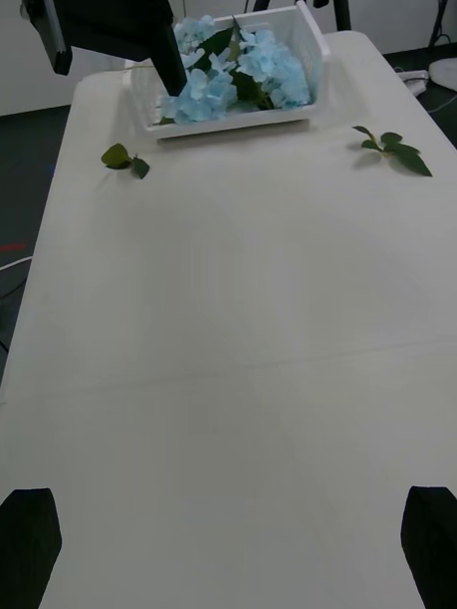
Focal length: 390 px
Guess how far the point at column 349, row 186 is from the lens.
about 64.2 centimeters

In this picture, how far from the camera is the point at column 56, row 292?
about 57.4 centimeters

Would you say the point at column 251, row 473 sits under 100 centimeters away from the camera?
yep

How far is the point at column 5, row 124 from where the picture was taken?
about 235.2 centimeters

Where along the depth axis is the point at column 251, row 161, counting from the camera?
about 70.8 centimeters

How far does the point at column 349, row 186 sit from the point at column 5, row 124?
about 249.1 centimeters

